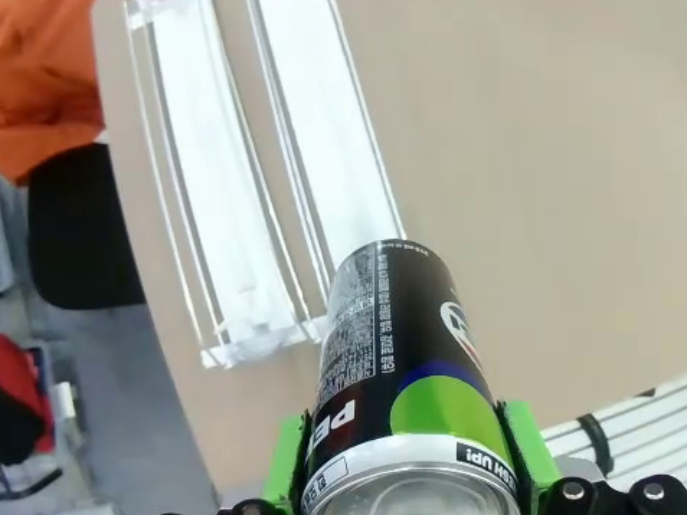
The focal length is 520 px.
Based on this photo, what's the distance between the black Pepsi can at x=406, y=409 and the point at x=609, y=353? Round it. ~0.44 m.
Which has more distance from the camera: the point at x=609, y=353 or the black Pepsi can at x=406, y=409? The point at x=609, y=353.
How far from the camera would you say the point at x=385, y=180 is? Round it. ~0.48 m.
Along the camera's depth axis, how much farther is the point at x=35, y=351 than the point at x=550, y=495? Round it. ~1.25 m.
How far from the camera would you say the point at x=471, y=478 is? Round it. ~0.10 m.
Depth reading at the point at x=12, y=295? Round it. ~1.50 m.
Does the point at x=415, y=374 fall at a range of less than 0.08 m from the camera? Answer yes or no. No.
